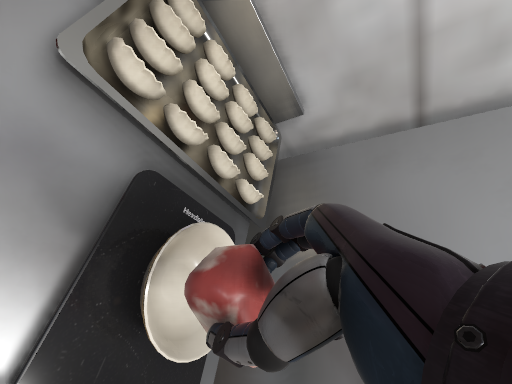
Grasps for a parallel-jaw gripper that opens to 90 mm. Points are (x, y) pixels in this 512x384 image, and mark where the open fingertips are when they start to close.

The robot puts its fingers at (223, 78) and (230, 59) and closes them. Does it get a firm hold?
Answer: Yes

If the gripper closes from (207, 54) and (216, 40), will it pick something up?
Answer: No

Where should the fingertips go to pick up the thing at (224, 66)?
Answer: [[212, 64], [230, 58]]

